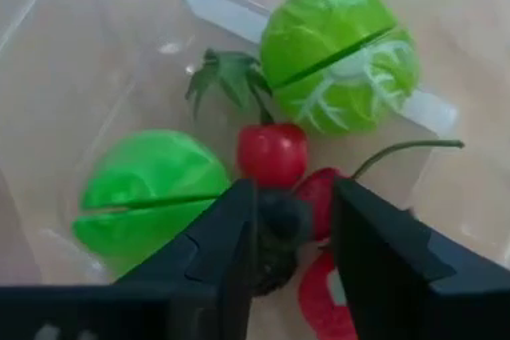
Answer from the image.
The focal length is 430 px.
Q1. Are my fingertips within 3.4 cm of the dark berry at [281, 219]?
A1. Yes.

